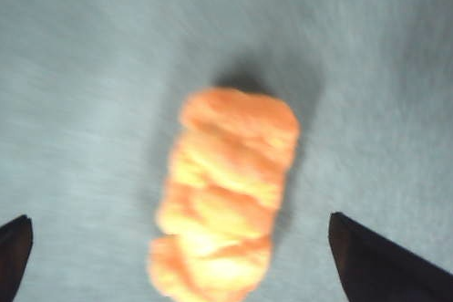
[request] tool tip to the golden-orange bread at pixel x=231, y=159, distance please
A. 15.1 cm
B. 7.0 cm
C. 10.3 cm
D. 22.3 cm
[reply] B
